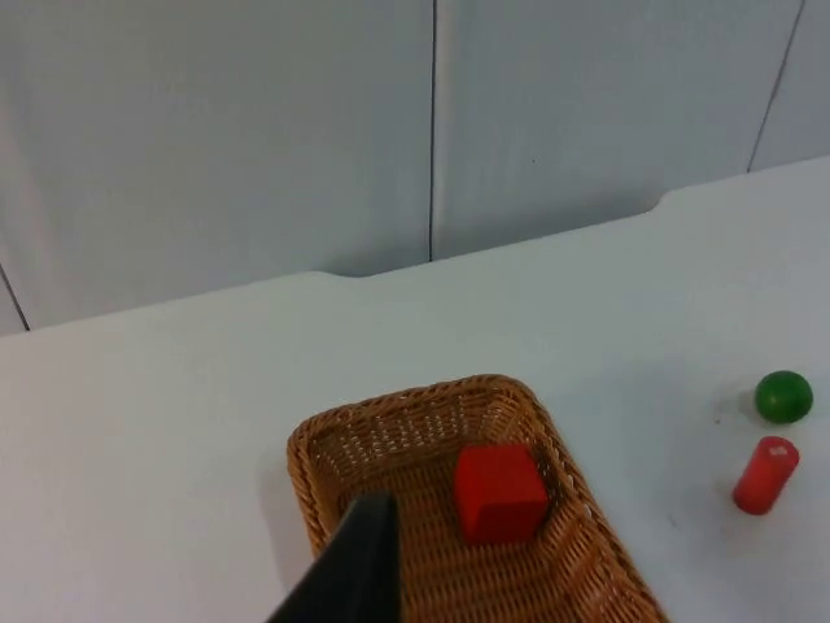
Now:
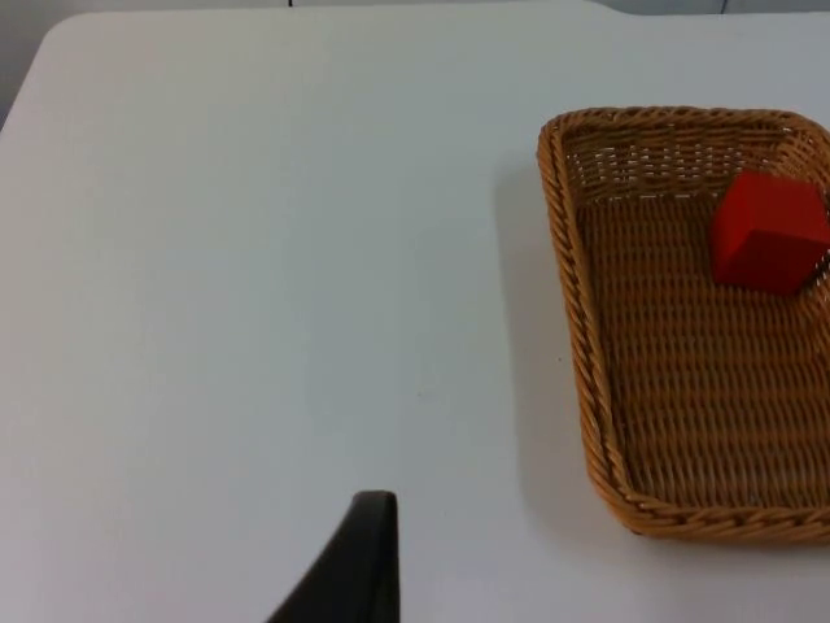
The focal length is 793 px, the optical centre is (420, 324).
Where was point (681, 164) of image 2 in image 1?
[417, 434]
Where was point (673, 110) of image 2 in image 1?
[400, 395]
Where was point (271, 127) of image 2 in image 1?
[24, 472]
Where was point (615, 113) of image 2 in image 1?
[351, 409]
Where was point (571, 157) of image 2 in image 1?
[321, 456]
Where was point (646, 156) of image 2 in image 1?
[386, 436]
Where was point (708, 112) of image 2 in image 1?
[428, 390]
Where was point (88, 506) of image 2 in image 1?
out of view
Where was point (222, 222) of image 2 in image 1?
out of view
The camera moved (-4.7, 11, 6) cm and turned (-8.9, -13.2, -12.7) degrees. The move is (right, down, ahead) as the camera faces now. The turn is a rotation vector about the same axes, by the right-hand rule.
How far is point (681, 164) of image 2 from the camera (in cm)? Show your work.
Match in image 1: (417, 434)
Lens distortion: small
With the camera's turn undone = (417, 434) rotated by (8.9, 13.2, 12.7) degrees = (590, 329)
Shift in y = 329 - 164 = 165 px
Pixels from centre = 329 - 324 = 5 px
Depth = (focal length * move down - pixels from centre * move ahead) / shift = (793 * 11 - 5 * 6) / 165 = (8723 - 30) / 165 = 8693 / 165 = 52.7 cm
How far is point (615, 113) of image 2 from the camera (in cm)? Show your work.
Match in image 1: (351, 409)
Lens distortion: small
With the camera's turn undone = (351, 409) rotated by (8.9, 13.2, 12.7) degrees = (530, 289)
Shift in y = 289 - 113 = 176 px
Pixels from centre = 289 - 324 = -35 px
Depth = (focal length * move down - pixels from centre * move ahead) / shift = (793 * 11 - (-35) * 6) / 176 = (8723 - (-210)) / 176 = 8933 / 176 = 50.8 cm
